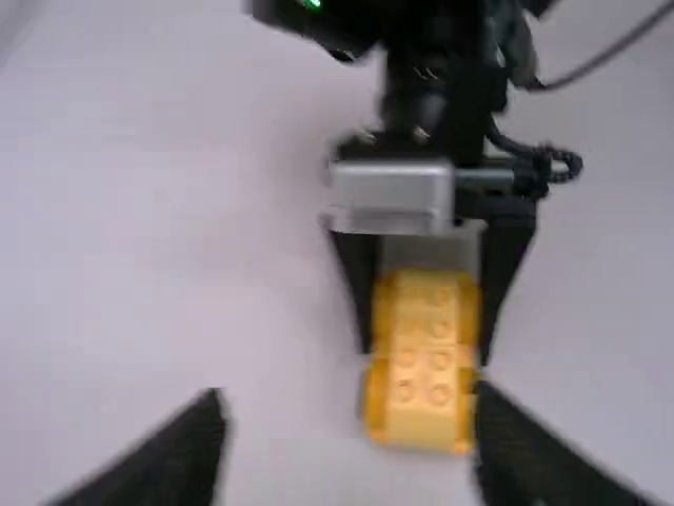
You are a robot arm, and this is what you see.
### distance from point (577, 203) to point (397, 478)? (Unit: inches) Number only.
8.3

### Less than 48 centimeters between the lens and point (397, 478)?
Yes.

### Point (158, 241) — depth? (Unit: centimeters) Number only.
30.0

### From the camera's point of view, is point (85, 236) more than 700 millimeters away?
No.

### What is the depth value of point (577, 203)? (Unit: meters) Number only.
0.278

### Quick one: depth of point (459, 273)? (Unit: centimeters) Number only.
22.3

